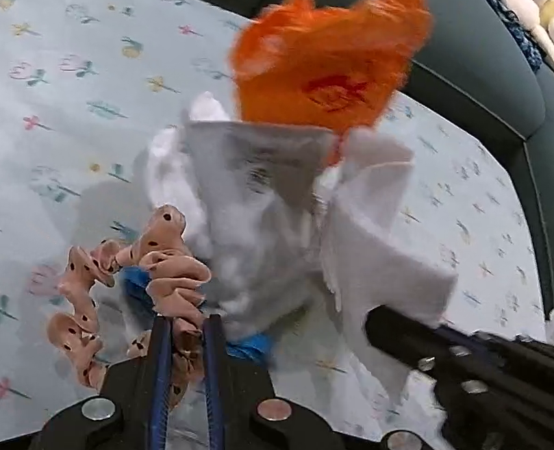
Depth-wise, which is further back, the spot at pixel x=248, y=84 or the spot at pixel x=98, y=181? My answer is the spot at pixel x=98, y=181.
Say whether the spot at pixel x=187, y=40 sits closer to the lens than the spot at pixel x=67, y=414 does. No.
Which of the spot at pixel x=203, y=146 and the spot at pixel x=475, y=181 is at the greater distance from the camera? The spot at pixel x=475, y=181 lies farther out.
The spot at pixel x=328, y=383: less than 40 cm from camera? Yes.
